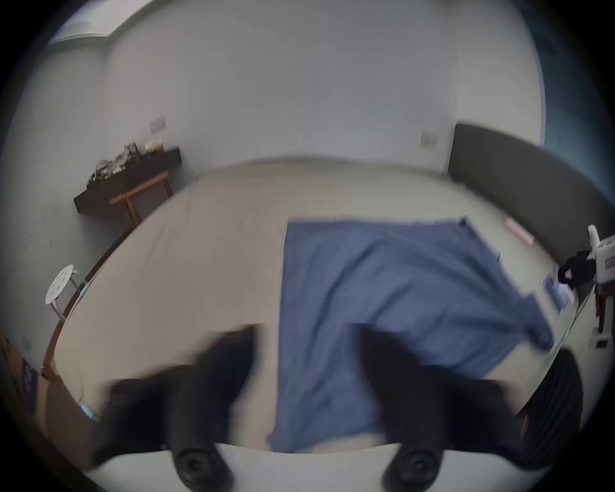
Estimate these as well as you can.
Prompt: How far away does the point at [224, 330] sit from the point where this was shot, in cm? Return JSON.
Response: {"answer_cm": 25.9}

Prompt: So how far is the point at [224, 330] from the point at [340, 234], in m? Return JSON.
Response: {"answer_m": 0.337}

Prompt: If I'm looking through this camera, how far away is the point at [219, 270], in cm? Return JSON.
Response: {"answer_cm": 36.6}

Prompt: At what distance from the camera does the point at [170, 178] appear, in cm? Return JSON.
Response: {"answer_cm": 119.7}

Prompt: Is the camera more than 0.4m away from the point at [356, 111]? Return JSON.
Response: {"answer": true}

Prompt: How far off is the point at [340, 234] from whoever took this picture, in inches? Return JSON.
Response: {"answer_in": 17.7}

